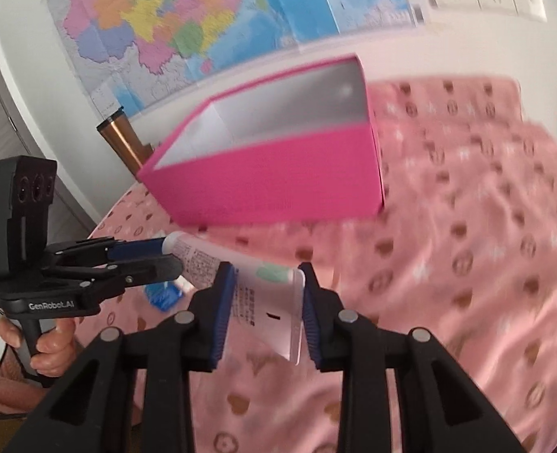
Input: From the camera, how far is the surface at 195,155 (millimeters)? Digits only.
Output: 399
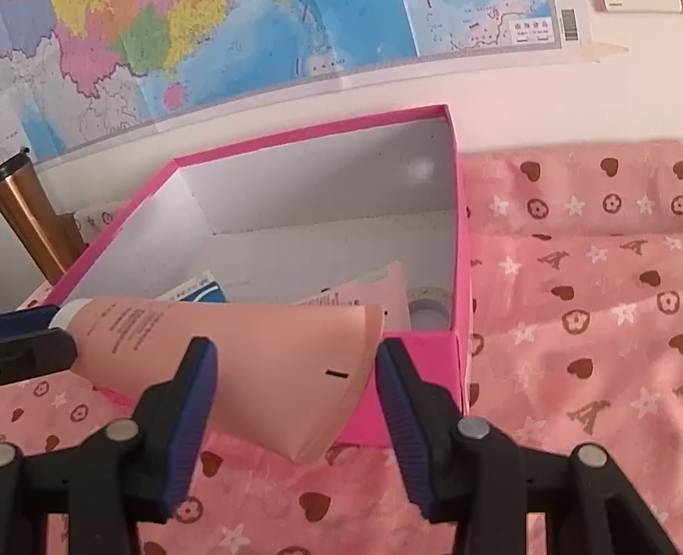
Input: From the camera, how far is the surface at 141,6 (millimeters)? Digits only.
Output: 354
